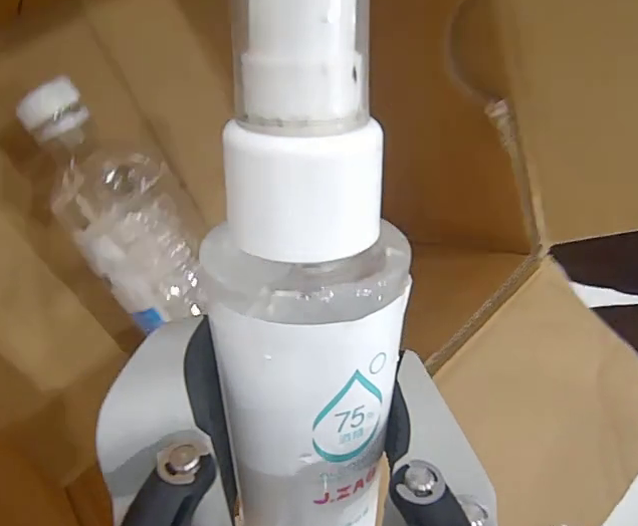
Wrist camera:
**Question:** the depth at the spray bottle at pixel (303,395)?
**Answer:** approximately 3.7 inches

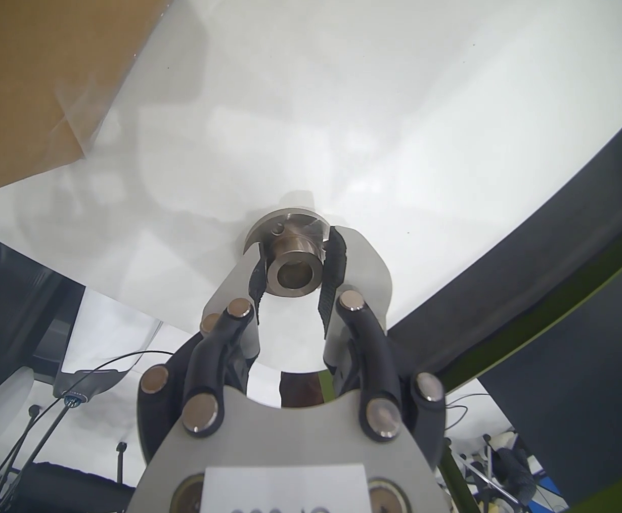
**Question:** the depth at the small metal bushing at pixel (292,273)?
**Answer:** approximately 4.9 inches

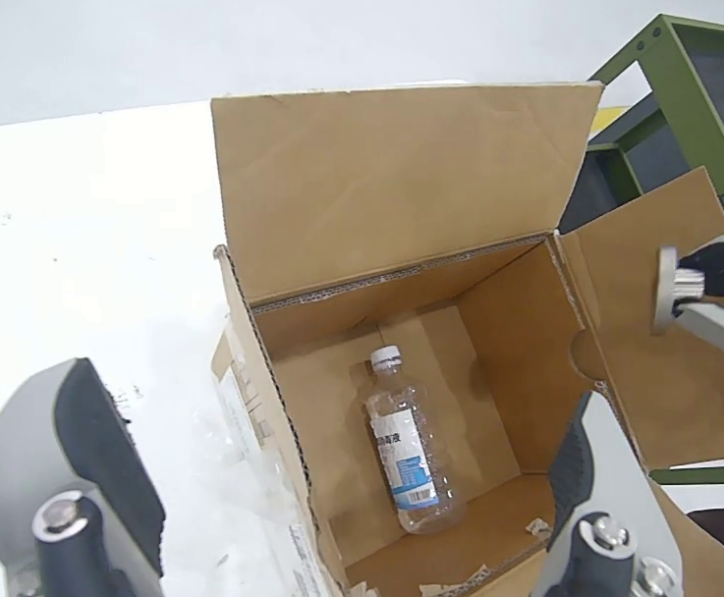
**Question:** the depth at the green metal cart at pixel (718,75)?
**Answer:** approximately 32.0 inches

